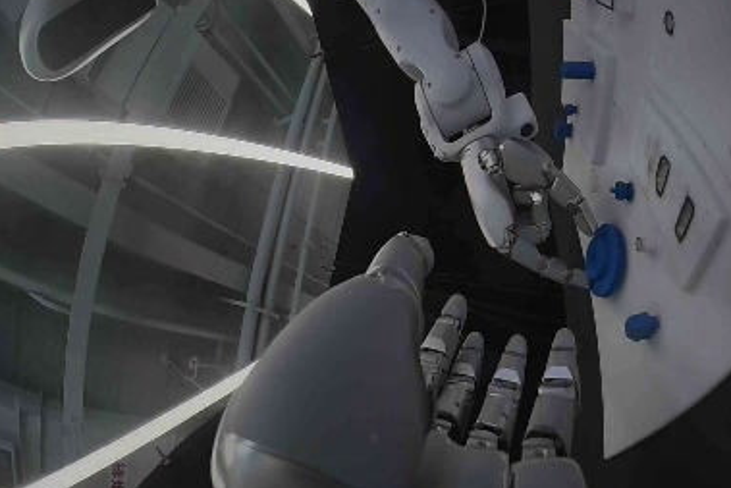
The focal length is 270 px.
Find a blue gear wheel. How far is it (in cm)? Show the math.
Position in the image: (606, 259)
Edge pixels: (606, 224), (606, 296)
Size in pixels = 296 - 224 = 72 px
Physical size ≈ 5.0 cm
Depth = focal length × physical size / size in pixels = 270 × 5.0 / 72 = 18.8 cm
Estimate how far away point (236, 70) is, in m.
2.172
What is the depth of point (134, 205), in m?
1.502
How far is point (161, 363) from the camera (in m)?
1.792
